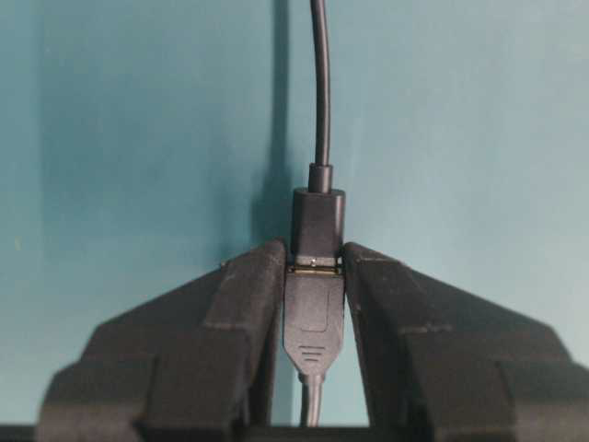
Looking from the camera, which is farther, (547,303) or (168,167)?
(547,303)

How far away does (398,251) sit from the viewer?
17.6 cm

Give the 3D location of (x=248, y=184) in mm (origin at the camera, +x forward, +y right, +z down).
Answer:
(162, -10, -9)

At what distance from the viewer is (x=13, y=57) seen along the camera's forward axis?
5.61 inches

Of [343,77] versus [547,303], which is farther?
[547,303]

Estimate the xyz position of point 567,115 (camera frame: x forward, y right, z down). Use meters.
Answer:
(0.176, 0.086, -0.031)

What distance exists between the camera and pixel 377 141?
0.165 metres

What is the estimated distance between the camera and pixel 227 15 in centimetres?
15.0

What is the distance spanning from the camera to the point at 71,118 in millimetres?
149

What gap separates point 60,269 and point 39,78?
50 millimetres

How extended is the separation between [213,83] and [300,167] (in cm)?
3.3

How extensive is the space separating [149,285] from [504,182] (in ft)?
0.361

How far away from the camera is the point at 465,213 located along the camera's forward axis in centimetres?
17.8

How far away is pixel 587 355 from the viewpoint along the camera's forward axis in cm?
20.1

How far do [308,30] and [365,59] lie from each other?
0.057ft

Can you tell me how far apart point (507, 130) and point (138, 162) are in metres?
0.107

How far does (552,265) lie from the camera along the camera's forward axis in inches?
7.41

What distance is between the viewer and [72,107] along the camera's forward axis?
0.148 m

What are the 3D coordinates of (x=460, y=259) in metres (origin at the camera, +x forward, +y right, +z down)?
(0.182, 0.055, 0.013)

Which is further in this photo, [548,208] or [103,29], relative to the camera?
[548,208]

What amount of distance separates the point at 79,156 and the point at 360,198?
78 millimetres
